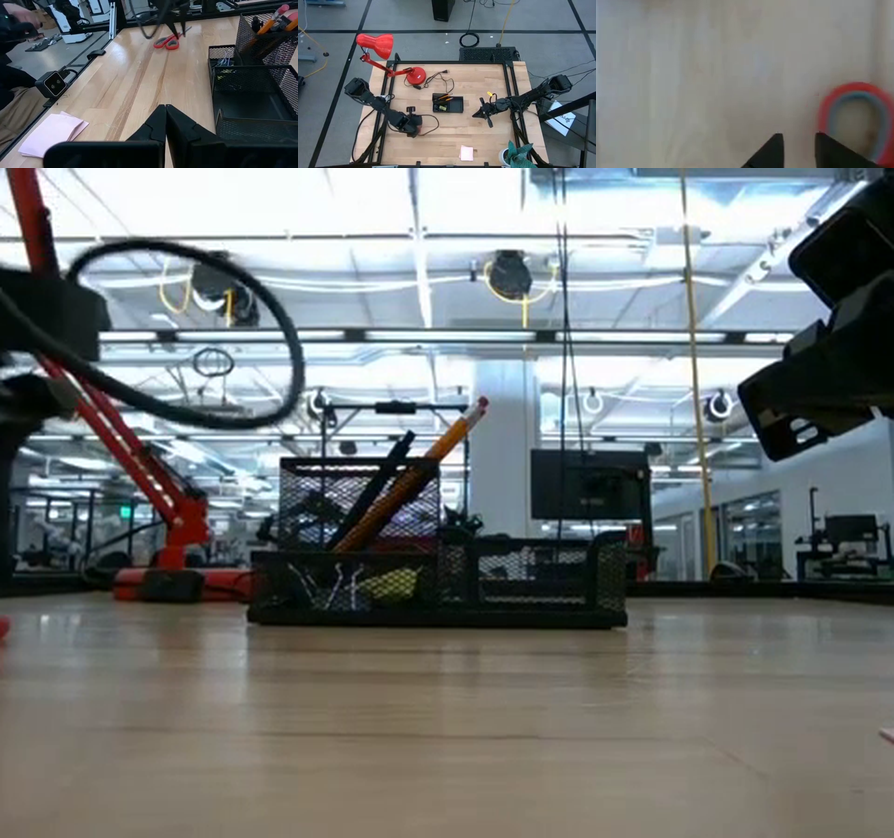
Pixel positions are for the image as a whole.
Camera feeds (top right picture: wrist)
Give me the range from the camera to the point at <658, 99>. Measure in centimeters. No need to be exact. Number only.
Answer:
17
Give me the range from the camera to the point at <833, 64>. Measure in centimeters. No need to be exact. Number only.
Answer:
13
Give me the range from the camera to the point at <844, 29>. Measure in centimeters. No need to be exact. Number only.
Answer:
13
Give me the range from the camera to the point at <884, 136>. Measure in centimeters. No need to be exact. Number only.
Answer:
11
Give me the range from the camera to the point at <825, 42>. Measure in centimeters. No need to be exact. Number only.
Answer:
13
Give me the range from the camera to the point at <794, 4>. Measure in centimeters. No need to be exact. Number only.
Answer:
14
